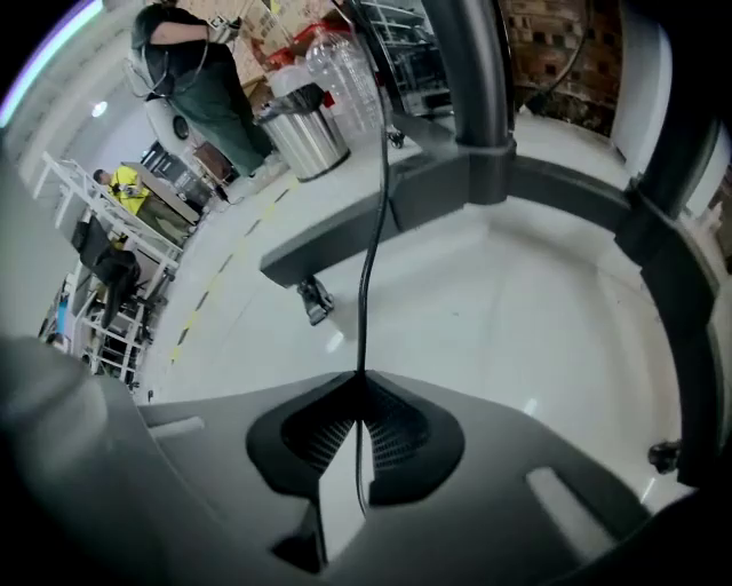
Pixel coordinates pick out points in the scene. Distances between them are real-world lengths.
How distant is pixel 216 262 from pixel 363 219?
782 millimetres

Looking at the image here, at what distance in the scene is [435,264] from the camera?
0.24 metres

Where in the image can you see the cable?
(376, 228)

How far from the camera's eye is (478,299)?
0.639 ft

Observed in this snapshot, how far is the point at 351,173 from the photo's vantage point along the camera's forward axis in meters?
0.47

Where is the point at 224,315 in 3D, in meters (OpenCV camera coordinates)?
(-0.386, 0.073, 0.394)

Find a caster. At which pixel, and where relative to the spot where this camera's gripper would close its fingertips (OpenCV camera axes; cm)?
(313, 301), offset (-5.6, -3.7, 9.8)

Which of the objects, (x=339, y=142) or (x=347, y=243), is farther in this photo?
(x=339, y=142)

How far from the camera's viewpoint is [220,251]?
0.66m

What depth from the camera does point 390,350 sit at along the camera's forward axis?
210 millimetres

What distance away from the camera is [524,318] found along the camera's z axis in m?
0.16

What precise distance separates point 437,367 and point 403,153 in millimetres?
544

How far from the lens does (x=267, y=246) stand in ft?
1.49

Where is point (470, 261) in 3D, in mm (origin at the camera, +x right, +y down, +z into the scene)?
(149, -39, 220)

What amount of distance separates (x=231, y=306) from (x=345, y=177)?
495 millimetres

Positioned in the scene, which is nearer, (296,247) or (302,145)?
(296,247)

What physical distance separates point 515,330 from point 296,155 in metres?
0.73

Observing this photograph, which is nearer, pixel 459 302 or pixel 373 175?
pixel 459 302

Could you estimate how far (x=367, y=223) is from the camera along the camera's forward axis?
6.64 inches
